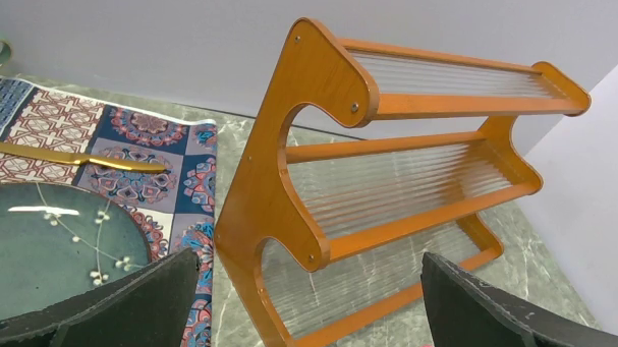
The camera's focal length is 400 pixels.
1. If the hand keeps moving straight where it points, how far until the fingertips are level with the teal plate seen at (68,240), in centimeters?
I'd say 16.1 cm.
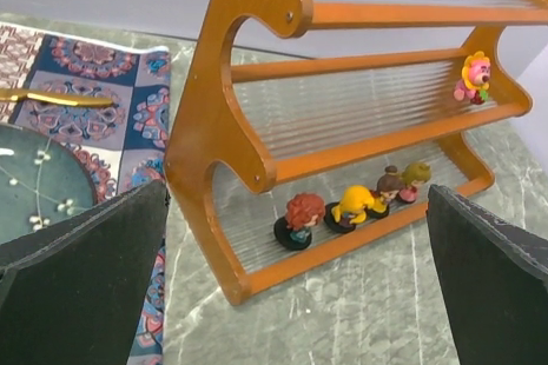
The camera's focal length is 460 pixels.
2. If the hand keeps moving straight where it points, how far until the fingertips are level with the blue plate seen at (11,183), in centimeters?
I'd say 16.8 cm.
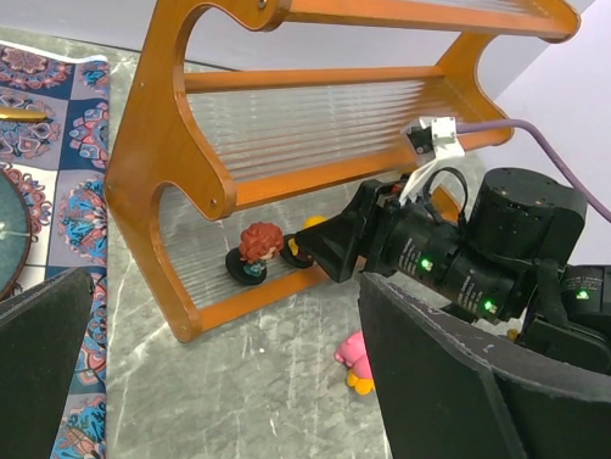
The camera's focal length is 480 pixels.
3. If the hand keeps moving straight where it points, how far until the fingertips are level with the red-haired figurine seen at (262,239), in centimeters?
I'd say 20.2 cm.
